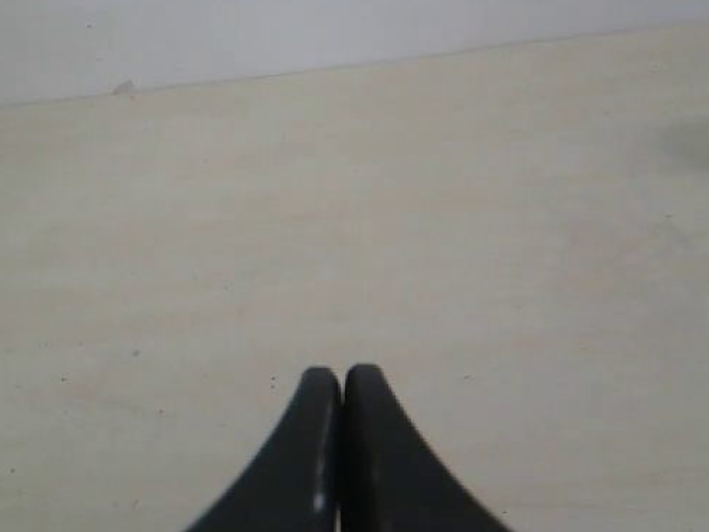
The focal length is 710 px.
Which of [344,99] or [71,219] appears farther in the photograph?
[344,99]

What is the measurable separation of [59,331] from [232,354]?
0.110 metres

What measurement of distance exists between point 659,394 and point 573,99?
291 mm

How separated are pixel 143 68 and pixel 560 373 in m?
0.490

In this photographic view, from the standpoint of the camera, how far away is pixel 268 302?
40.3cm

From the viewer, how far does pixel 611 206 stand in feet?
1.420

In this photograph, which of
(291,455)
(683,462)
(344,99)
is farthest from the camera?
(344,99)

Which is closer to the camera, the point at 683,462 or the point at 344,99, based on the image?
the point at 683,462

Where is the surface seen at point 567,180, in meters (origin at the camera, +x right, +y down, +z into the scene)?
(0.138, -0.056, 0.460)

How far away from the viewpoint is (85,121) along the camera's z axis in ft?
2.063

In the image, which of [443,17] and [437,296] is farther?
[443,17]

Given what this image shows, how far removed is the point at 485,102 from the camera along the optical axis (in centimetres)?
56.0

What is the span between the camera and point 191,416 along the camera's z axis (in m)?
0.346

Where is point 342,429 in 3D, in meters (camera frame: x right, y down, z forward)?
(-0.002, 0.022, 0.096)

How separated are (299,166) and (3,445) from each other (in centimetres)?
26.7

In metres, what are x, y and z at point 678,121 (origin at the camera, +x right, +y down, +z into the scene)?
(0.228, -0.102, 0.500)

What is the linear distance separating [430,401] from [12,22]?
52.8 cm

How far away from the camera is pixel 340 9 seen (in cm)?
61.5

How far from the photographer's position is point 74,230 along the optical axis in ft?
1.606

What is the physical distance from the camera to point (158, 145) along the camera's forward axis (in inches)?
22.57

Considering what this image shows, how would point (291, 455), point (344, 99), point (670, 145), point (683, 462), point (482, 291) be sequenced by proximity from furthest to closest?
point (344, 99) → point (670, 145) → point (482, 291) → point (683, 462) → point (291, 455)

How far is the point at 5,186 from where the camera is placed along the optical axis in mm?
554
